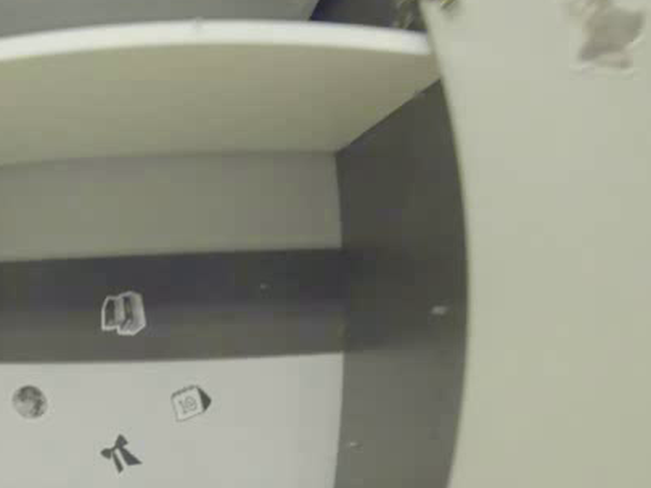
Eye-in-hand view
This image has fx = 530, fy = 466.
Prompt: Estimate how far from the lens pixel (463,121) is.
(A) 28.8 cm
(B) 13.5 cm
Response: A

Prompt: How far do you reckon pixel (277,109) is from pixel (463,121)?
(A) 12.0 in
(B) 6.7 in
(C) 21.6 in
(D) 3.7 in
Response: B

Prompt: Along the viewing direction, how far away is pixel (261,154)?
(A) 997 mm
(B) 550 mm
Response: B

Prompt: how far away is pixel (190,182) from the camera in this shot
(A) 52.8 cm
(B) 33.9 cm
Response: A

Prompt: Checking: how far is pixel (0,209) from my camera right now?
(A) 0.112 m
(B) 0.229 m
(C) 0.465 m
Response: C

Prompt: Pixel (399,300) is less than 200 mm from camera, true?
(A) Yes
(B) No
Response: B

